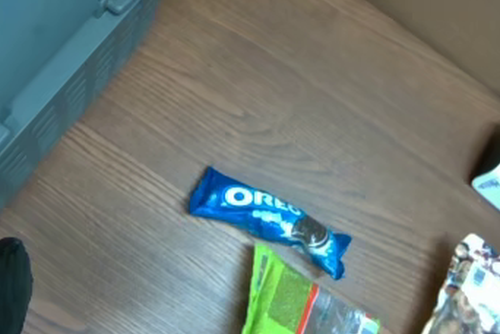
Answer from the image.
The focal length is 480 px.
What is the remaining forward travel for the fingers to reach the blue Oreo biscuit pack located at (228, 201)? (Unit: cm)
around 34.6 centimeters

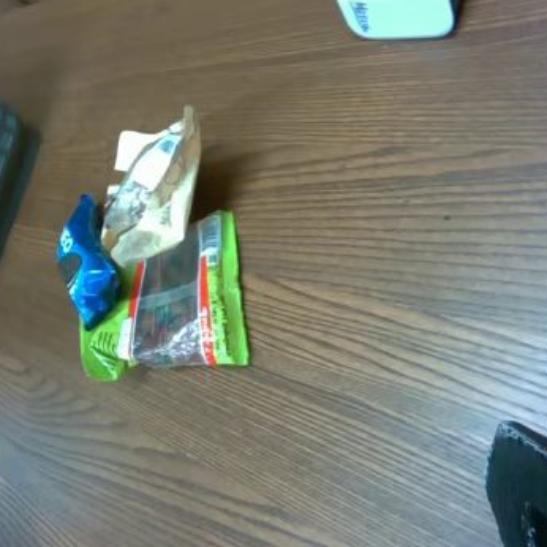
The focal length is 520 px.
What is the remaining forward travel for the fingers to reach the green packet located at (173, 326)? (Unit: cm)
around 29.6 centimeters

